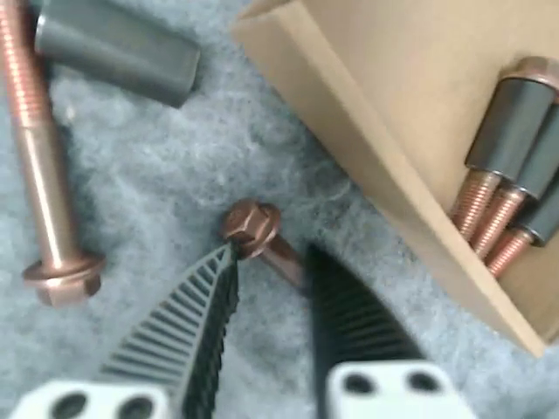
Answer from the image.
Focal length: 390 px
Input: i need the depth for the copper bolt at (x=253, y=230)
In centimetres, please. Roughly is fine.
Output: 12cm
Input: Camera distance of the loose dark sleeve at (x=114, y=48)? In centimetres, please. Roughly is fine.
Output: 10cm
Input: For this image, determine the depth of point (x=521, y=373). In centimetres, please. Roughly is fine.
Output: 18cm
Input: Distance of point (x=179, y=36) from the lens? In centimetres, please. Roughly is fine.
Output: 11cm
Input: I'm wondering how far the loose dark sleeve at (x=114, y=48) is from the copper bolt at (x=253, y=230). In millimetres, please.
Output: 62mm
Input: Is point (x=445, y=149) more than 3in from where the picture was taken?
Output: Yes
